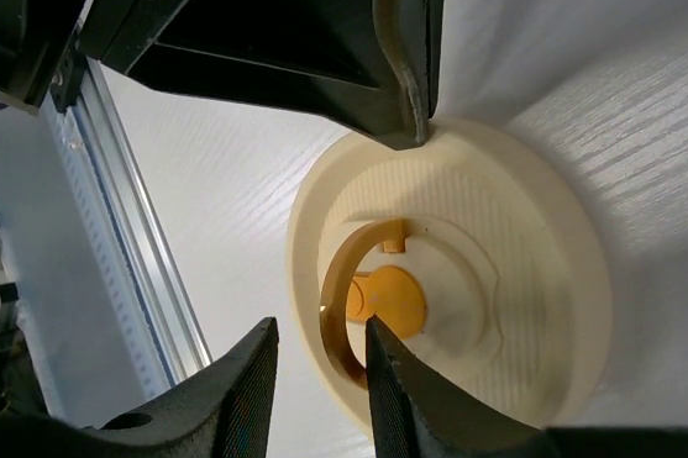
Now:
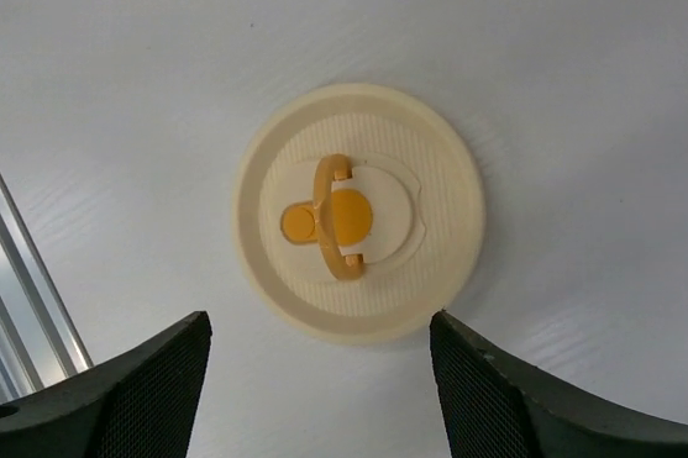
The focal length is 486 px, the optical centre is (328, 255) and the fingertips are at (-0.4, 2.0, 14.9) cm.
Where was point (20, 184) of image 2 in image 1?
[158, 200]
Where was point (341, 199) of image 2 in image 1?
[389, 279]
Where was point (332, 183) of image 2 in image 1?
[381, 254]
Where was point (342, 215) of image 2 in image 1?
[389, 300]
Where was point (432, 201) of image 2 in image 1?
[514, 305]
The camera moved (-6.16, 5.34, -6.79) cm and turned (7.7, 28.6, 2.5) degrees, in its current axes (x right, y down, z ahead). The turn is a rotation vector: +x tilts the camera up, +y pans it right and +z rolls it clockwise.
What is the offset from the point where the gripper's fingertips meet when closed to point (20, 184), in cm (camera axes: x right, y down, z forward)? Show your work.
Match in image 1: (158, 200)
Lens distortion: small
Without the rotation = (158, 200) rotated by (-7.7, -28.6, -2.5) degrees = (-209, 275)
Shift in x = -209 − 20 = -229 px
Pixels from centre = -209 − 328 = -537 px
Depth = (focal length × move right − pixels from centre × move ahead) ÷ shift = (486 × (-6.16) − (-537) × (-6.79)) ÷ (-229) = (-2993.76 − 3646.23) ÷ (-229) = -6639.99 ÷ (-229) = 29.0 cm
Right of the camera ≈ -18.6 cm
Down from the camera ≈ -4.3 cm
From the fingertips = (right, down, depth) − fingertips = (-18.6, -4.3, 29.0) − (-0.4, 2.0, 14.9) = (-18.2, -6.3, 14.1) cm
Between the fingers? no
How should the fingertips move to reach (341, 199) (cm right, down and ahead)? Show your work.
Match in image 1: (389, 279)
Lens distortion: small
Without the rotation = (389, 279) rotated by (-7.7, -28.6, -2.5) degrees = (138, 353)
Shift in x = 138 − 341 = -203 px
Pixels from centre = 138 − 328 = -190 px
Depth = (focal length × move right − pixels from centre × move ahead) ÷ shift = (486 × (-6.16) − (-190) × (-6.79)) ÷ (-203) = (-2993.76 − 1290.1) ÷ (-203) = -4283.86 ÷ (-203) = 21.1 cm
Right of the camera = (x − centre x) × depth ÷ focal length = (341 − 328) × 21.1 ÷ 486 = 0.6 cm
Down from the camera = (y − centre y) × depth ÷ focal length = (199 − 255) × 21.1 ÷ 486 = -2.4 cm
From the fingertips = (right, down, depth) − fingertips = (0.6, -2.4, 21.1) − (-0.4, 2.0, 14.9) = (1.0, -4.4, 6.2) cm
Between the fingers? no
